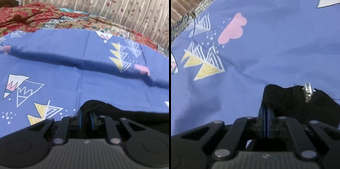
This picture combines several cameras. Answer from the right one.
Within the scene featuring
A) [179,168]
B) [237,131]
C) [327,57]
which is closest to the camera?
[179,168]

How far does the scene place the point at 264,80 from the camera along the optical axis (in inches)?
9.01

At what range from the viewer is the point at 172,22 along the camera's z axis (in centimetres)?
100.8

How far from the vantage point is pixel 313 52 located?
196 millimetres

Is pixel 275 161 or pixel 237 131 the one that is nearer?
pixel 275 161

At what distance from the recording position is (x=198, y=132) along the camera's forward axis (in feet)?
0.261

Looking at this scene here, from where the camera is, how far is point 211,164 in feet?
0.171

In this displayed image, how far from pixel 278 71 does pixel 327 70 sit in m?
0.075

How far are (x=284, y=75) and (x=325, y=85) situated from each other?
0.211 ft

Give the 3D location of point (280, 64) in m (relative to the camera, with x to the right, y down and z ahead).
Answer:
(0.038, -0.031, 0.224)

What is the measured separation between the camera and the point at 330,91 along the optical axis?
154 millimetres

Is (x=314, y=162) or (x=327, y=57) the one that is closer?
(x=314, y=162)

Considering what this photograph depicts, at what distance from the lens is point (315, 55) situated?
0.192 metres

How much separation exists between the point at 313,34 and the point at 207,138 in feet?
0.696

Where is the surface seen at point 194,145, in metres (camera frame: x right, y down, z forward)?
(-0.030, 0.029, 0.063)

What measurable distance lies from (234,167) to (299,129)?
1.76 inches

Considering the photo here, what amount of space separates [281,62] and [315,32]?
0.075 meters

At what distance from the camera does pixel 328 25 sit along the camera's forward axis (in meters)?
0.201

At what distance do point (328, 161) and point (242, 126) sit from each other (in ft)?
0.176

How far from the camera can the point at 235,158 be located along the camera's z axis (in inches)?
2.23

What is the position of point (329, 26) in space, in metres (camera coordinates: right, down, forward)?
(0.116, -0.091, 0.198)

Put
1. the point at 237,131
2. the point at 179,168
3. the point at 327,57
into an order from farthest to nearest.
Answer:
1. the point at 327,57
2. the point at 237,131
3. the point at 179,168
